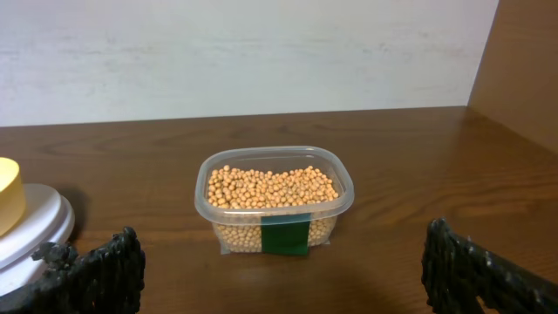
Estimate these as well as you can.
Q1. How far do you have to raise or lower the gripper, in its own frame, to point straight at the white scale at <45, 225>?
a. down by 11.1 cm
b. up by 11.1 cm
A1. a

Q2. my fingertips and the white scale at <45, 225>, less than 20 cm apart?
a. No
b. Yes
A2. a

